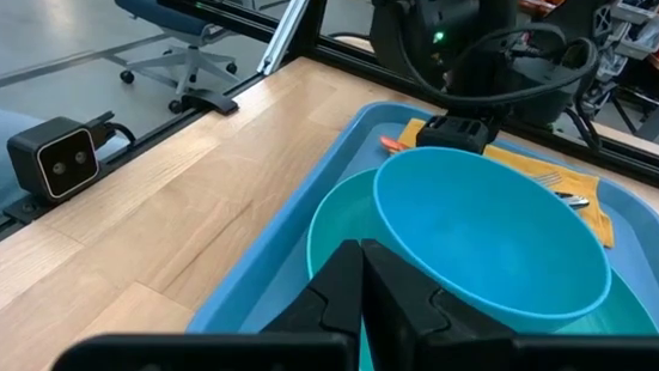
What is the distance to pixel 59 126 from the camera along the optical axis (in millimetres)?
268

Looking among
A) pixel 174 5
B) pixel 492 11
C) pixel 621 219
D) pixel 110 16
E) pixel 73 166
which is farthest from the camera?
pixel 110 16

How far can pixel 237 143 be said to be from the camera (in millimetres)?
397

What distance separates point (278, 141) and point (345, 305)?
361 millimetres

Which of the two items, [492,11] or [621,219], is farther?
[621,219]

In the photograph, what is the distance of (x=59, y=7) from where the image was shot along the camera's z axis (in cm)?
260.9

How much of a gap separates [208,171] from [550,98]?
0.317 meters

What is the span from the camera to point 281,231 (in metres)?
0.283

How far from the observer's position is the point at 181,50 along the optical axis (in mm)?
2260

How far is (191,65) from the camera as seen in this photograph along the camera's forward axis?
7.032 ft

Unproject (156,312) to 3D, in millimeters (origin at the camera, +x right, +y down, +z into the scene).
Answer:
(-108, 79, 235)

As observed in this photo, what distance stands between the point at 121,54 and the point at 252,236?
246.2cm

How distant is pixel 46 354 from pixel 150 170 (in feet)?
0.554

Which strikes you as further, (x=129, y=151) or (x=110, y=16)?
(x=110, y=16)

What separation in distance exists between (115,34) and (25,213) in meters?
2.724

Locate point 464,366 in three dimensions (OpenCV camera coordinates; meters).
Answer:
(0.016, 0.021, 0.045)

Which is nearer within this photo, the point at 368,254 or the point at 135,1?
the point at 368,254

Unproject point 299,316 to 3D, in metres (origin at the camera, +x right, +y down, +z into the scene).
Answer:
(-0.005, 0.022, 0.063)

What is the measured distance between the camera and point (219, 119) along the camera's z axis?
0.424m

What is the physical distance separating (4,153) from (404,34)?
0.574 m

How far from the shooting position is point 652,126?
89.61 inches

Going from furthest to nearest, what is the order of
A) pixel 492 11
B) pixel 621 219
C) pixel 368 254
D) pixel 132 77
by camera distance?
pixel 132 77 > pixel 621 219 > pixel 492 11 > pixel 368 254

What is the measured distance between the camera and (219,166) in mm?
359
